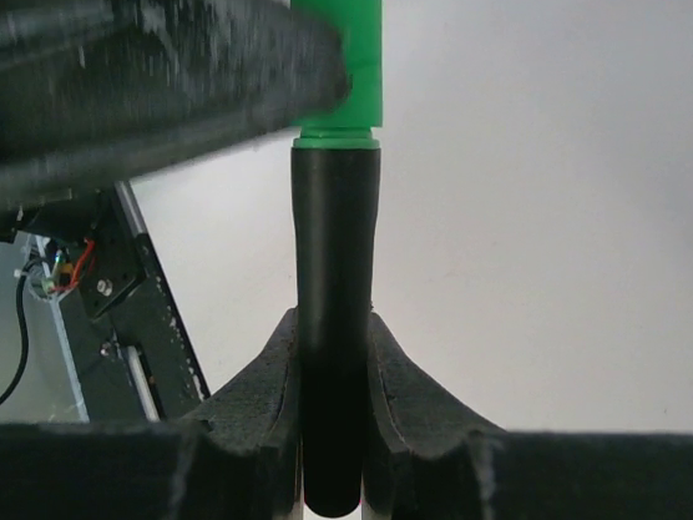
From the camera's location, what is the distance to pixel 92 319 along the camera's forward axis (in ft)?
1.554

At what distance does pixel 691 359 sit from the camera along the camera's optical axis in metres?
0.263

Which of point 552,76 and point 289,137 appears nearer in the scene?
point 552,76

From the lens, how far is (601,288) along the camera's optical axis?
0.948 feet

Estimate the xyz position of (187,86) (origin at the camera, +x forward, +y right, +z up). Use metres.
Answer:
(0.085, -0.025, 0.028)

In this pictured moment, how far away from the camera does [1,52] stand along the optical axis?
8.5 cm

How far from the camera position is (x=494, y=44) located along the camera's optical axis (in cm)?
34.8

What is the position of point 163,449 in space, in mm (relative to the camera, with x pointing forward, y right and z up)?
(34, -12, -12)

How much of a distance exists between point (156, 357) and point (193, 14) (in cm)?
39.3

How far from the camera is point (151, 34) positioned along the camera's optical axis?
0.084m

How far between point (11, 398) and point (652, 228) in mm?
557

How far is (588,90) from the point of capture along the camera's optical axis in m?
0.313

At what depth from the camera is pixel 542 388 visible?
0.293 metres

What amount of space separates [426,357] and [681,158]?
0.577 ft

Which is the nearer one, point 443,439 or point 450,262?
point 443,439

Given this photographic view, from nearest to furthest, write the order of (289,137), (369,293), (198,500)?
(198,500) < (369,293) < (289,137)

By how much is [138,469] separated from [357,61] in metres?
0.078

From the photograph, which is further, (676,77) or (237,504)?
(676,77)

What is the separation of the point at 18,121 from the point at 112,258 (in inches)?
16.36

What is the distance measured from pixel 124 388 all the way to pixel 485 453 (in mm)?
459

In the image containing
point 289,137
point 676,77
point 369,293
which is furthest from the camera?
point 289,137

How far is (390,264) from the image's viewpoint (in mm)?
352

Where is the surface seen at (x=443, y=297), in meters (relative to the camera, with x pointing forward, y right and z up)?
(0.330, 0.059, -0.023)
